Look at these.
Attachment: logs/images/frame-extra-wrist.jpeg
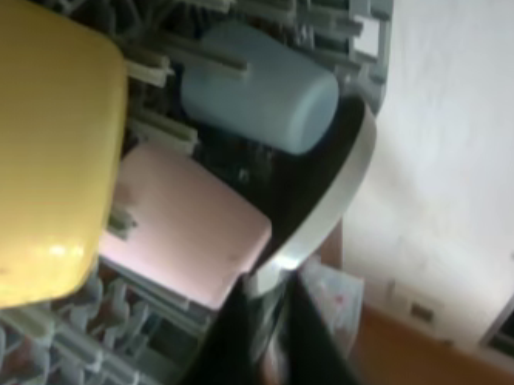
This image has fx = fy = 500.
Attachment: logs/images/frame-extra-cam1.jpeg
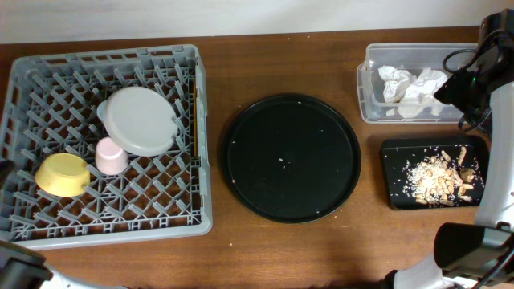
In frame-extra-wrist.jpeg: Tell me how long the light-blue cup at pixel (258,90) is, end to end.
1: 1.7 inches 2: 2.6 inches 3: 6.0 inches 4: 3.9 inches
4: 3.9 inches
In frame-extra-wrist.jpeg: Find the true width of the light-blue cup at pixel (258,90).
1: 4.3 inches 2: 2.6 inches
2: 2.6 inches
